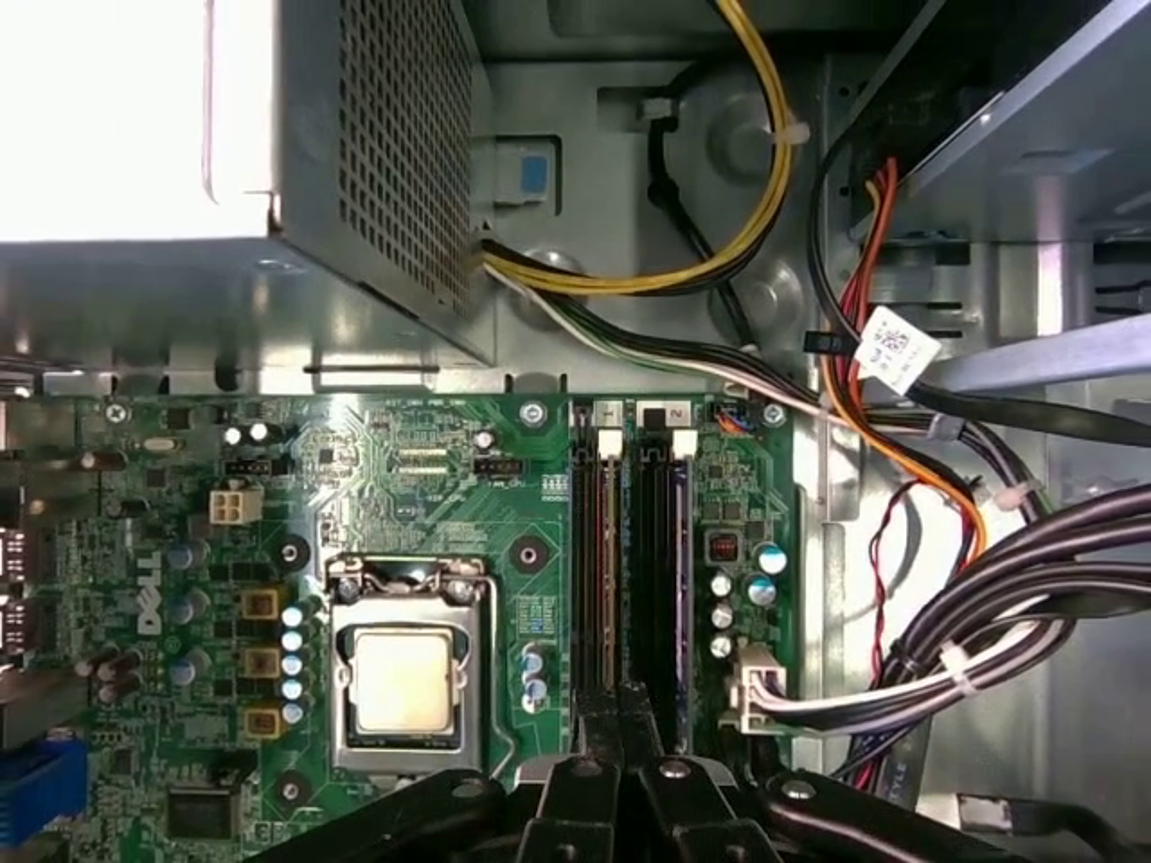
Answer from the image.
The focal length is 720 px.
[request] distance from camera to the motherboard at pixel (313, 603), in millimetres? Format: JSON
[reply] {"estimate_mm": 219}
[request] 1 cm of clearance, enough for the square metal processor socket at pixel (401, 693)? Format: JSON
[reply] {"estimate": false}
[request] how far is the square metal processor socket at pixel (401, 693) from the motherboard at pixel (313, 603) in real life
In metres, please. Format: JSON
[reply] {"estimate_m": 0.039}
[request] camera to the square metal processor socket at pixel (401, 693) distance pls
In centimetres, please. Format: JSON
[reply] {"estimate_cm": 21.4}
